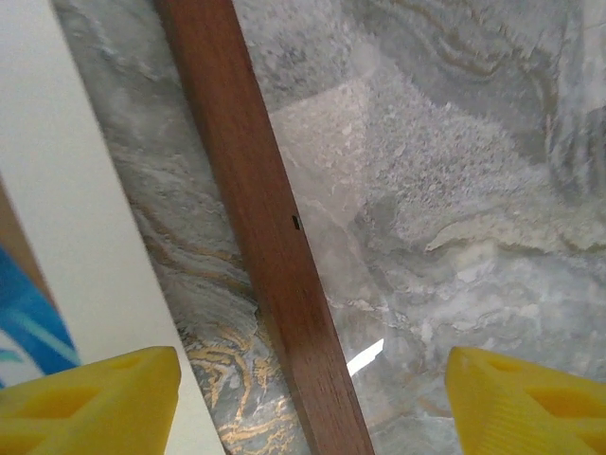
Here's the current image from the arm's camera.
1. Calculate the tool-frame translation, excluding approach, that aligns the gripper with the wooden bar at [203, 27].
Left 3.1 centimetres; up 7.8 centimetres.
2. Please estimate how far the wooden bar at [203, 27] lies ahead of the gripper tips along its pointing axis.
4.8 centimetres.
